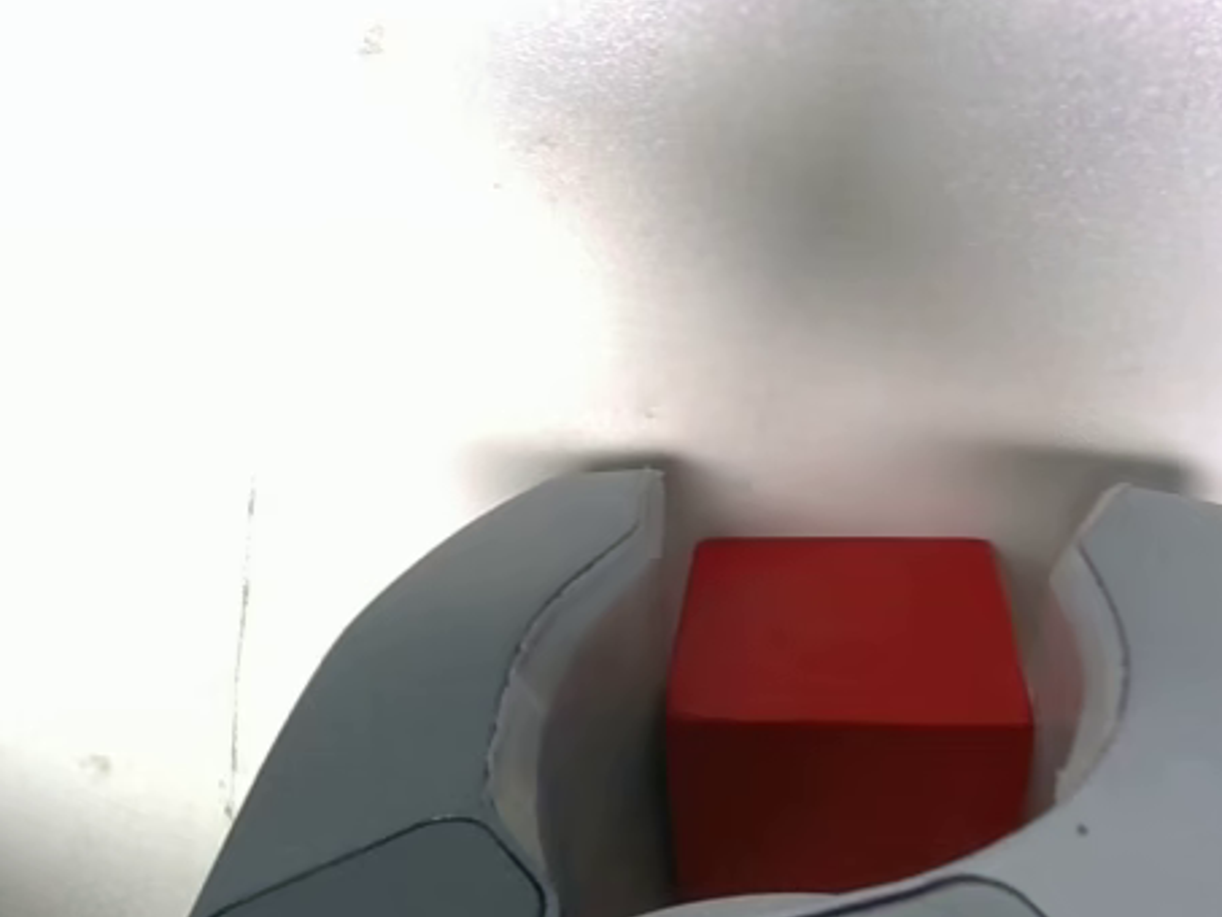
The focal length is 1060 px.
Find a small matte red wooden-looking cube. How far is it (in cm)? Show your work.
Pixel: (848, 713)
Opposite edges: (667, 718), (1029, 718)
Apparent size = 1029 − 667 = 362 px
Actual size ≈ 3.8 cm
Distance = focal length × actual size / apparent size = 1060 × 3.8 / 362 = 11.1 cm
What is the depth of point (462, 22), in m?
0.116
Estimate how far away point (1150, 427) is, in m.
0.131
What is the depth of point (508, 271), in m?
0.131
